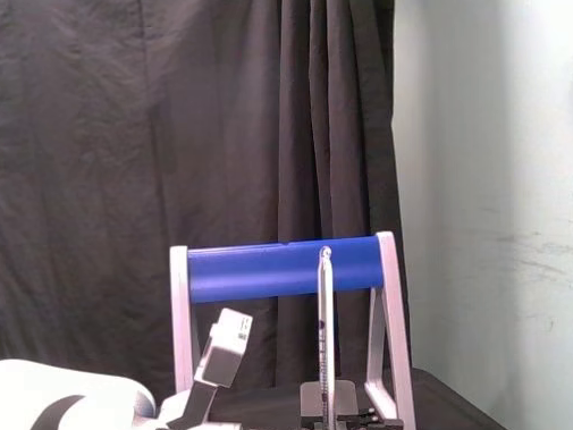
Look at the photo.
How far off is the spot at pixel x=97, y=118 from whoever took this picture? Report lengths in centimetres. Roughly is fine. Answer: approx. 128 centimetres
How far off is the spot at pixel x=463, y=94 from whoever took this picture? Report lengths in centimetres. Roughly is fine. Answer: approx. 108 centimetres
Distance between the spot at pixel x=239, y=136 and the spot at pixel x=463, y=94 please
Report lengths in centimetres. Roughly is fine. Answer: approx. 58 centimetres
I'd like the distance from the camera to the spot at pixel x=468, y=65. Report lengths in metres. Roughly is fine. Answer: approx. 1.05 metres
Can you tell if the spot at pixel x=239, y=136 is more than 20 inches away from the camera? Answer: yes
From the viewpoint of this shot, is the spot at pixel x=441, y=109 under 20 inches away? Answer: no
